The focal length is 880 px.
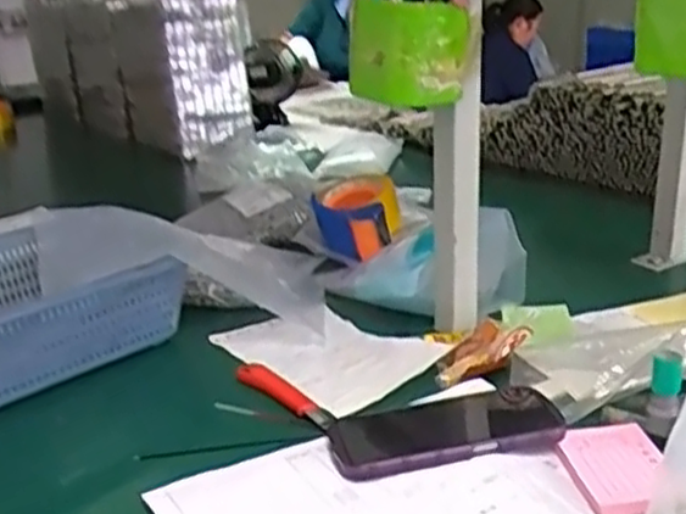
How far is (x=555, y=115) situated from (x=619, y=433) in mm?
909

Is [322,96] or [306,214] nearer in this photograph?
[306,214]

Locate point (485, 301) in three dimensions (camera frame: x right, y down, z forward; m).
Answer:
(0.148, 0.046, 0.911)

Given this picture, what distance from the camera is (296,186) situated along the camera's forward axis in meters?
1.27

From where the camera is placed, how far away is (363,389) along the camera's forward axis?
2.511ft

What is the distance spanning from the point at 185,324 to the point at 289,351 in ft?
0.43

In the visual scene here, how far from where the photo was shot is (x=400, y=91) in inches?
29.10

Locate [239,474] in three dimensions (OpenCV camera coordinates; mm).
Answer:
(-76, 159, 644)

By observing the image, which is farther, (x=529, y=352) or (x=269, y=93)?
(x=269, y=93)

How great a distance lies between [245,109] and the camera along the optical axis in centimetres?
191.7

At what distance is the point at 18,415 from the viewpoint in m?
0.78

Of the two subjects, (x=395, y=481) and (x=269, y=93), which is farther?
(x=269, y=93)

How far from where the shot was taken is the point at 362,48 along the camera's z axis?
0.76m

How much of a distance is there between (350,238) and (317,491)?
486 mm

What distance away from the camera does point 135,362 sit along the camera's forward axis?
2.849 feet

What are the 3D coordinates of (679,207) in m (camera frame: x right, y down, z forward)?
(0.393, -0.058, 1.019)

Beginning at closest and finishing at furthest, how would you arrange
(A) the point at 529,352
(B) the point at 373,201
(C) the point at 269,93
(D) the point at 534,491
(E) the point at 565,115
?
(D) the point at 534,491 < (A) the point at 529,352 < (B) the point at 373,201 < (E) the point at 565,115 < (C) the point at 269,93

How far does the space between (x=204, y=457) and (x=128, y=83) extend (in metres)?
1.63

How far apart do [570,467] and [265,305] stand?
17.35 inches

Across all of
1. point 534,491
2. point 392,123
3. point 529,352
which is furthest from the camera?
point 392,123

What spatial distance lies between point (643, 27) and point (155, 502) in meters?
0.44

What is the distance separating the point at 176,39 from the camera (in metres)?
1.85

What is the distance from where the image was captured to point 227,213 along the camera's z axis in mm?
1257
